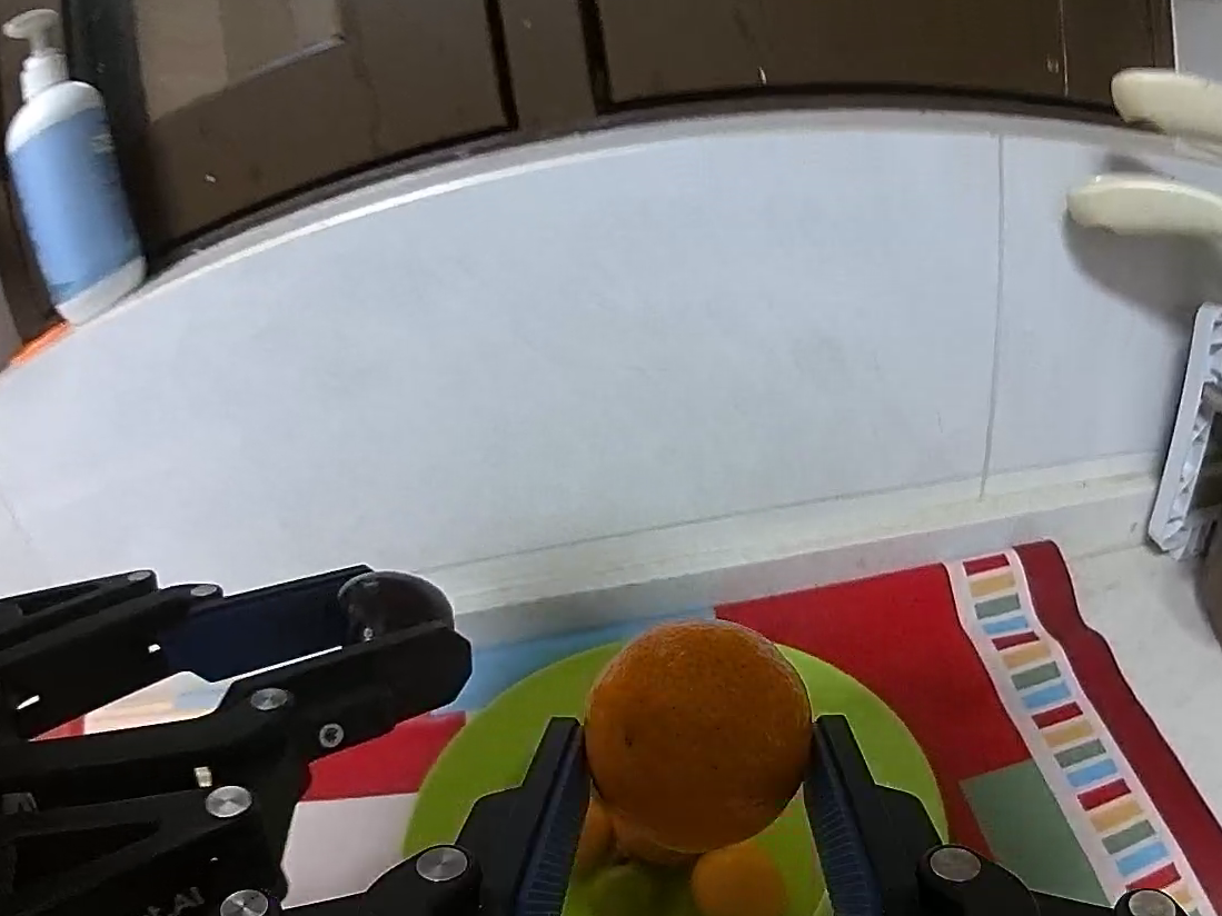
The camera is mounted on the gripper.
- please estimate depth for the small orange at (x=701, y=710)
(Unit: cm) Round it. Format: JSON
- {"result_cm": 10}
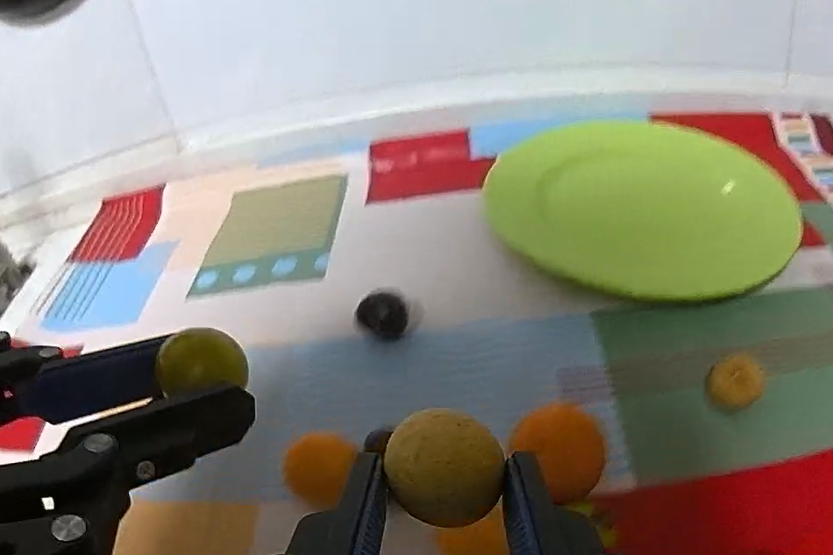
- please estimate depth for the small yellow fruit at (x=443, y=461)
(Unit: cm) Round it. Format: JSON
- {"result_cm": 11}
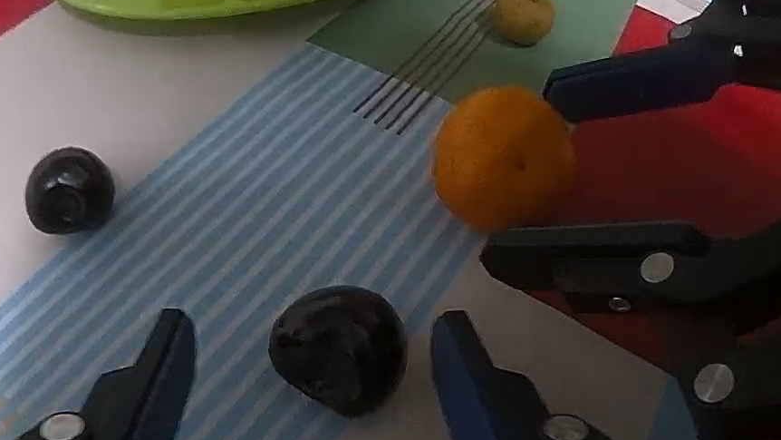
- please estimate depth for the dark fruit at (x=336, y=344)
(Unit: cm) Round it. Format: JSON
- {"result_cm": 11}
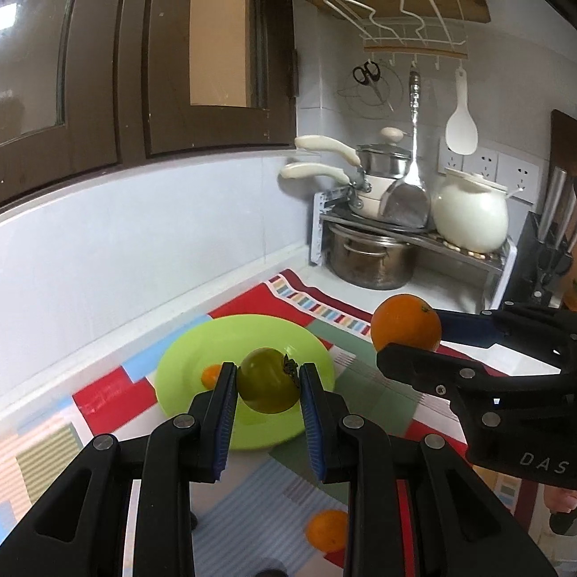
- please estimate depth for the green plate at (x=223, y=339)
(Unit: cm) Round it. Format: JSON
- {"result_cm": 38}
